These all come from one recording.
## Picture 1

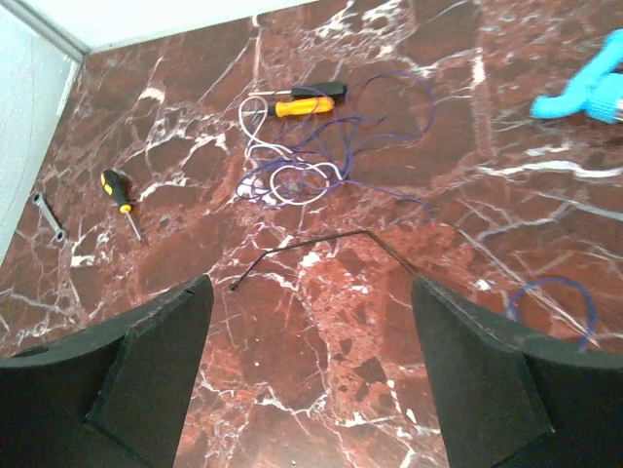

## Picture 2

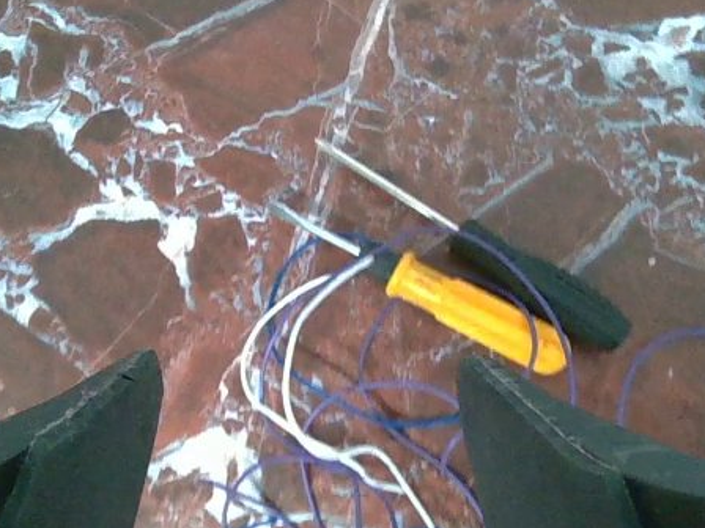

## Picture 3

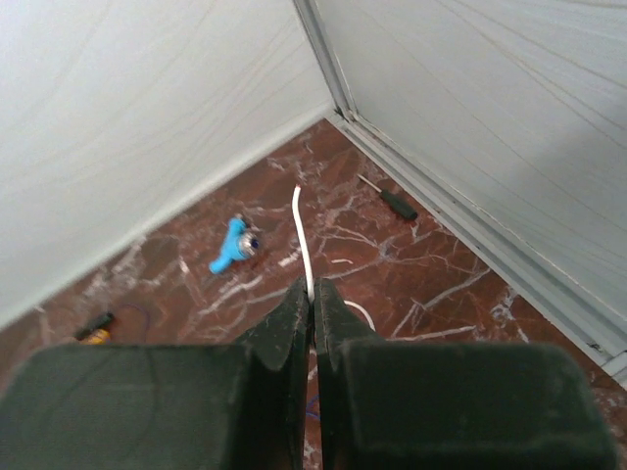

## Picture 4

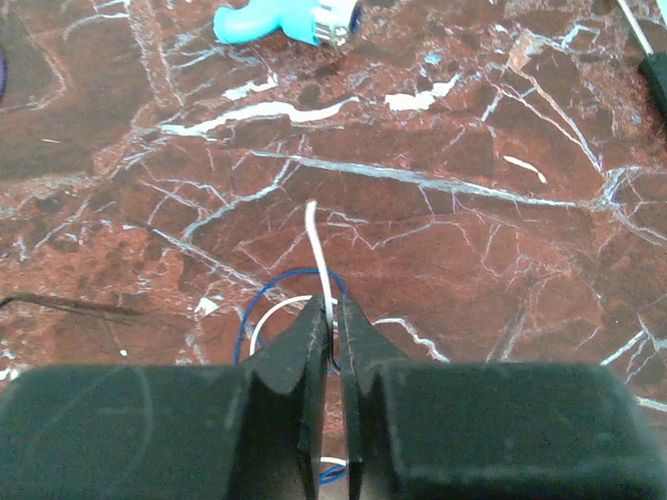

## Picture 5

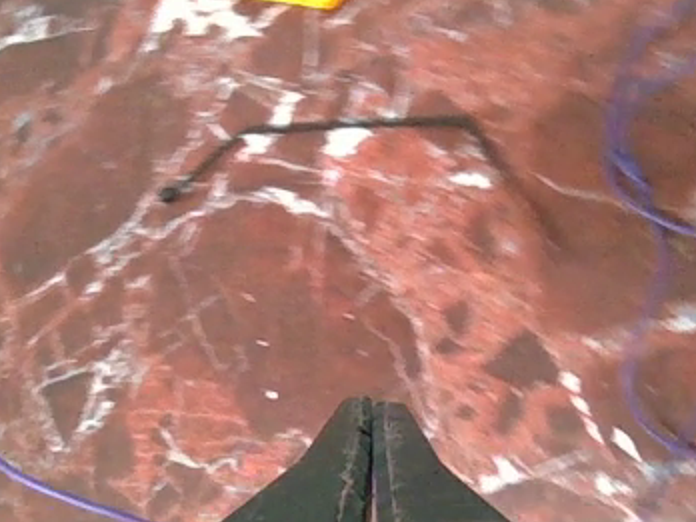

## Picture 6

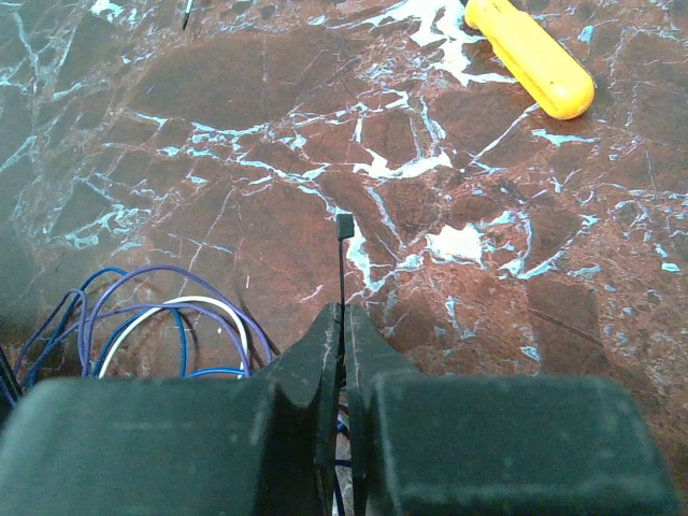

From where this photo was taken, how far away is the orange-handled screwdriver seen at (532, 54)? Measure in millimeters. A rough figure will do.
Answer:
161 mm
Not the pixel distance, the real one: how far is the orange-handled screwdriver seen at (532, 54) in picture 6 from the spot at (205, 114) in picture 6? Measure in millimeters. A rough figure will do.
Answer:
173 mm
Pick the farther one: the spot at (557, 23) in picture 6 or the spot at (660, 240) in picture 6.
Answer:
the spot at (557, 23) in picture 6
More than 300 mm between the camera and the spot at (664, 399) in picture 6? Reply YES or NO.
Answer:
NO
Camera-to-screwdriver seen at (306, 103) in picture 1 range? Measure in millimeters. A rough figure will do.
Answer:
462 mm
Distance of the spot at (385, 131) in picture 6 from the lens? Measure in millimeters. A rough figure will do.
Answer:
189 mm
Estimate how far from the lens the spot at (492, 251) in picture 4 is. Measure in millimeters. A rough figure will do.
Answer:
252 mm
